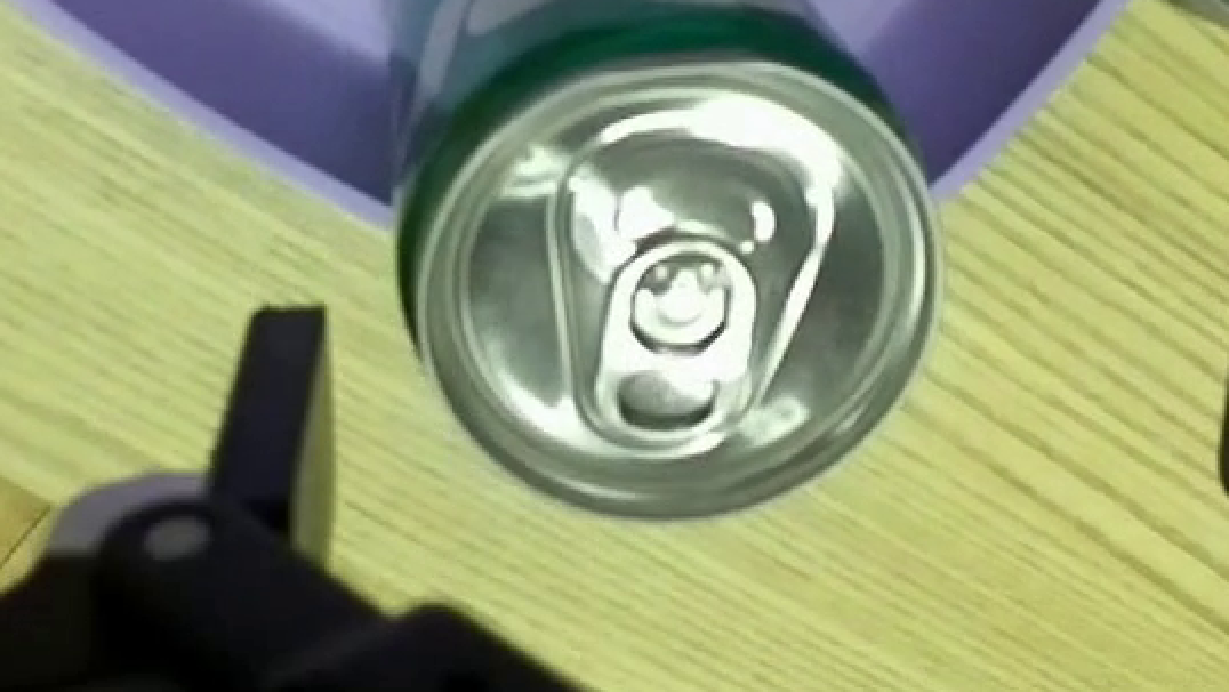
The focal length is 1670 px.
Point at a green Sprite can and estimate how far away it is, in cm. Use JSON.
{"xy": [670, 259], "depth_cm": 16.2}
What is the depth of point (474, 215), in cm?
16.2
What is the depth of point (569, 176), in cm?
16.1
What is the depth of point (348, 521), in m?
0.295
